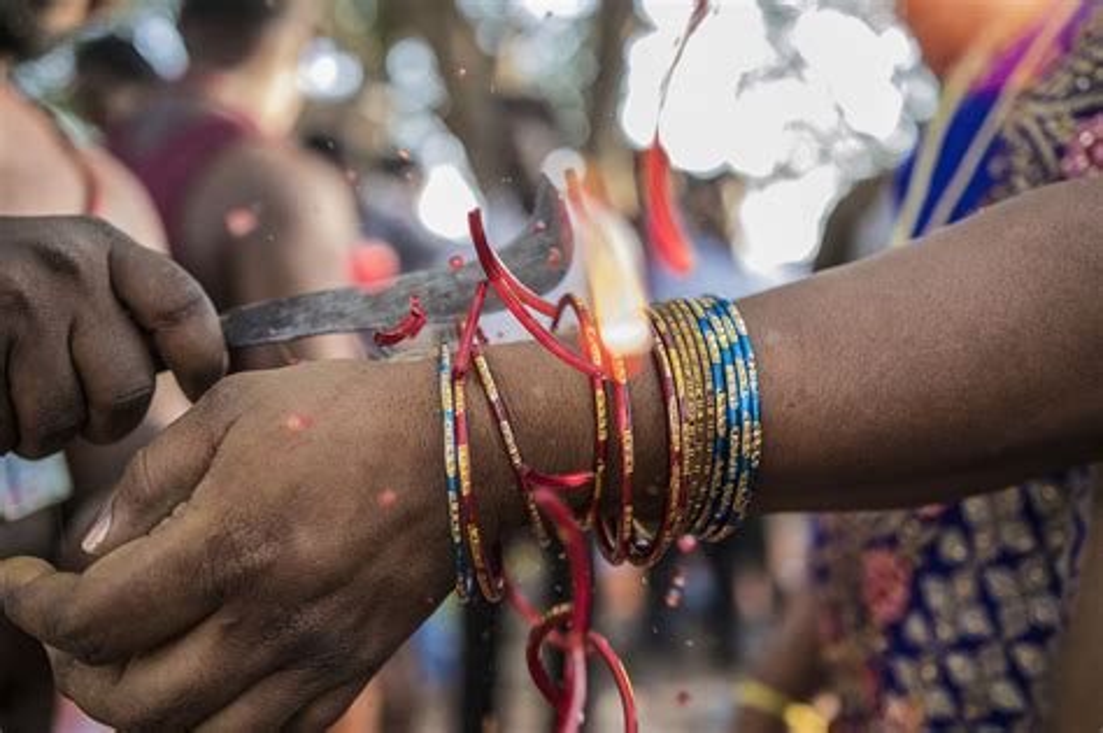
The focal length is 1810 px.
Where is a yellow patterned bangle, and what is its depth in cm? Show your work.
Location: (703, 401)
Edges: (682, 303), (701, 531)
Apparent span = sqrt((701 - 682)**2 + (531 - 303)**2) = 229 px
Actual span ~ 5.8 cm
Depth = focal length * actual span / apparent span = 1810 * 5.8 / 229 = 45.8 cm
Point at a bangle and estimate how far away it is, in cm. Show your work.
Location: (452, 478)
Edges: (443, 343), (464, 599)
Apparent span = sqrt((464 - 443)**2 + (599 - 343)**2) = 257 px
Actual span ~ 6.3 cm
Depth = focal length * actual span / apparent span = 1810 * 6.3 / 257 = 44.4 cm
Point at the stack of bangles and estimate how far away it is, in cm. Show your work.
Location: (692, 438)
Edges: (447, 501), (757, 392)
Apparent span = sqrt((757 - 447)**2 + (501 - 392)**2) = 329 px
Actual span ~ 8.1 cm
Depth = focal length * actual span / apparent span = 1810 * 8.1 / 329 = 44.6 cm
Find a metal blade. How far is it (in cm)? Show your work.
Location: (427, 287)
Edges: (226, 343), (566, 245)
Apparent span = sqrt((566 - 226)**2 + (343 - 245)**2) = 354 px
Actual span ~ 9.6 cm
Depth = focal length * actual span / apparent span = 1810 * 9.6 / 354 = 49.1 cm
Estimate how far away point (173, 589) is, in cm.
42.1
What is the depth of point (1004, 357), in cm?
45.0
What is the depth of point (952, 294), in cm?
45.3
